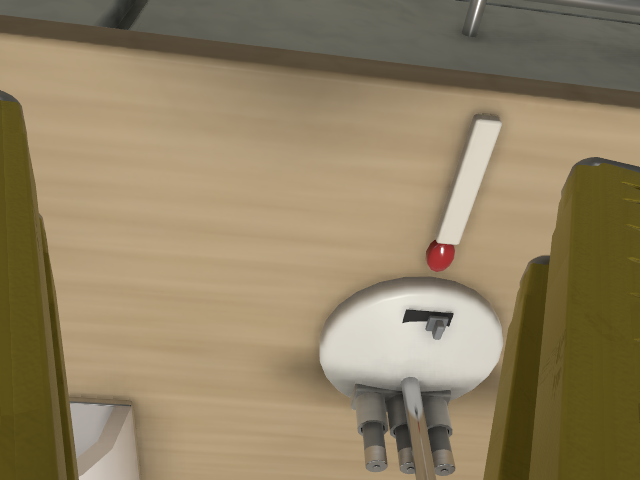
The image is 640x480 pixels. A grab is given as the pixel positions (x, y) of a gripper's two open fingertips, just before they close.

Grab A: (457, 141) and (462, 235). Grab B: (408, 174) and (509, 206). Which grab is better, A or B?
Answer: B

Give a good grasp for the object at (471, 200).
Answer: [[426, 193], [491, 201]]

